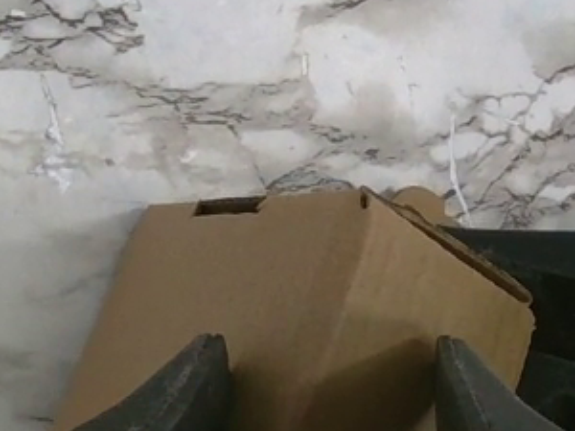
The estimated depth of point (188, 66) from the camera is 23.1 centimeters.
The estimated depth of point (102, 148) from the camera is 22.0 centimeters.
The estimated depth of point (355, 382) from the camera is 13.7 centimeters.
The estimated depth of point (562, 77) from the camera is 29.7 centimeters.
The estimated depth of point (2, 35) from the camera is 20.9 centimeters.
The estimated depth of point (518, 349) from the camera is 16.0 centimeters.
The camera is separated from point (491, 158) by 28.0 centimeters.
